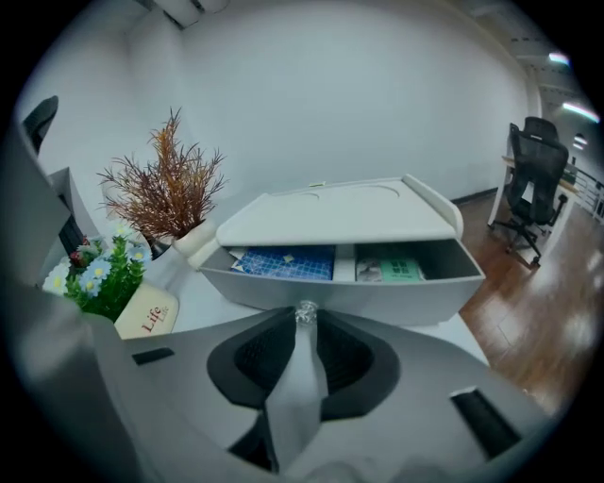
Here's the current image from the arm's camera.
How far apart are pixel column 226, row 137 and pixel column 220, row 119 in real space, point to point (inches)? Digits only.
5.5
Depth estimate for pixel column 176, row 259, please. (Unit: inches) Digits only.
11.3
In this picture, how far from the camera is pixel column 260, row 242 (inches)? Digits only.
5.3
